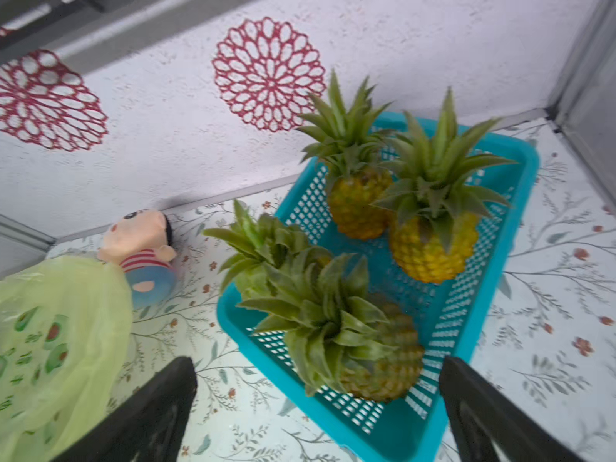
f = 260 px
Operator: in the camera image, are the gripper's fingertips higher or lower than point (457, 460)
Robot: The gripper's fingertips are higher in the camera image.
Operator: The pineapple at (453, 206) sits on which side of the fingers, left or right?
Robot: Right, no doubt.
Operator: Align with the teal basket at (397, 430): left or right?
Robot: Going by the photo, right.
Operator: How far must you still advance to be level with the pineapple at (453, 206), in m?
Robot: 0.141 m more.
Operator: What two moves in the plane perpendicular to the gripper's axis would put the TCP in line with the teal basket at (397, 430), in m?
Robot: The gripper should go 0.071 m to the right and 0.176 m down.
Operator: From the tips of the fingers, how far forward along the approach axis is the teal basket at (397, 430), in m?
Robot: The teal basket at (397, 430) is 0.073 m ahead.
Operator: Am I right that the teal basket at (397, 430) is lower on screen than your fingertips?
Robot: Yes.
